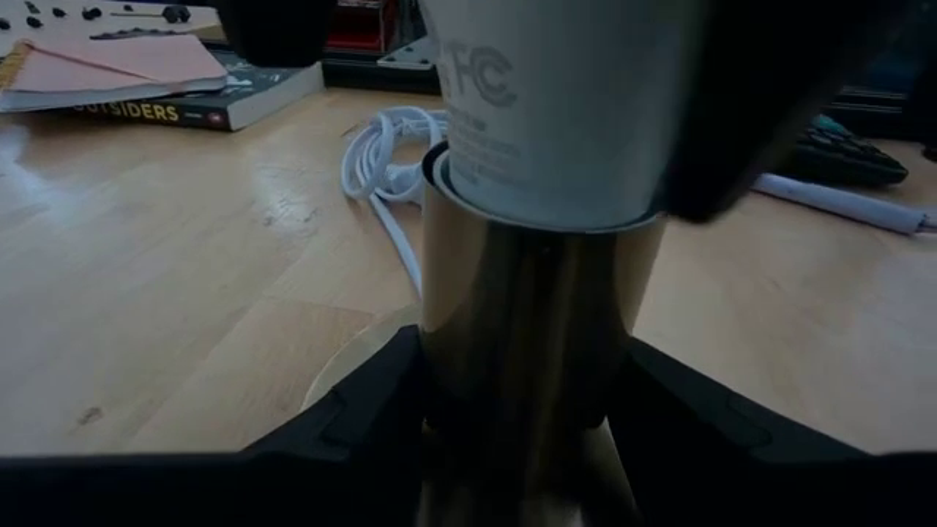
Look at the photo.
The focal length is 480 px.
What's the sideways correction so the jaws line up with the book at (63, 72) in millimeters? No need to be exact. Tell me briefly.
=> From here, 283 millimetres to the left.
Advance the TCP 400 millimetres along its approach direction: would it remain short of the book at (63, 72)? True or false?
=> False
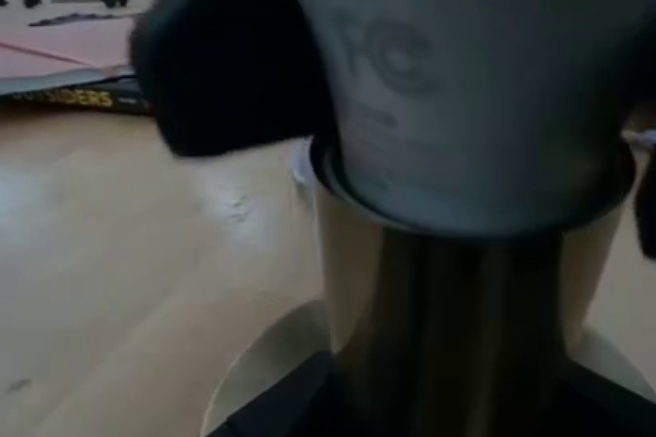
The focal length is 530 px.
What's the sideways correction so the jaws line up with the book at (0, 61) in millimeters? No need to be exact. Tell me briefly.
=> From here, 263 millimetres to the left.
Advance the TCP 140 millimetres along its approach direction: would it remain short of the book at (0, 61)? True or false?
=> True
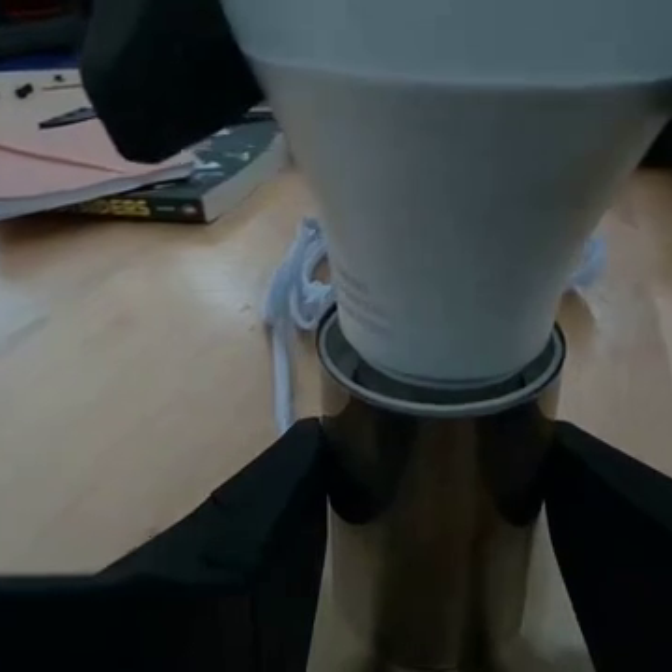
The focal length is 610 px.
What's the sideways correction so the jaws line up with the book at (245, 152) in millimeters? No need to be exact. Tell me briefly.
=> From here, 104 millimetres to the left.
Advance the TCP 600 millimetres along its approach direction: would it remain short of the book at (245, 152)? True or false?
=> False
